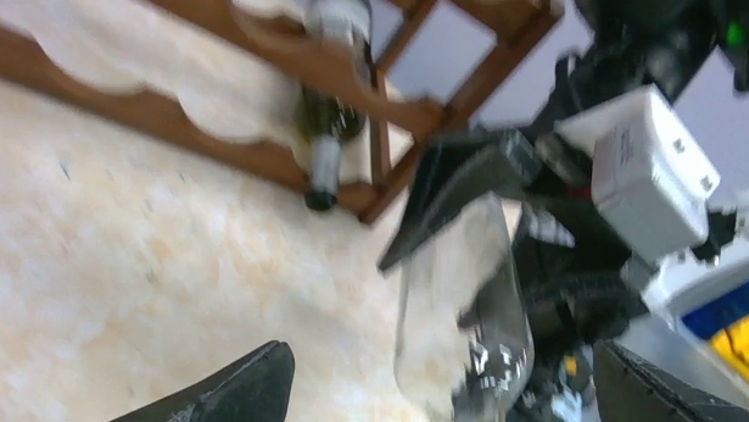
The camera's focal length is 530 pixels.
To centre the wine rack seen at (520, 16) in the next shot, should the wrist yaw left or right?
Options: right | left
right
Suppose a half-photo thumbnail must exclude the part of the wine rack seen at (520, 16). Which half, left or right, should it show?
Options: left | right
left
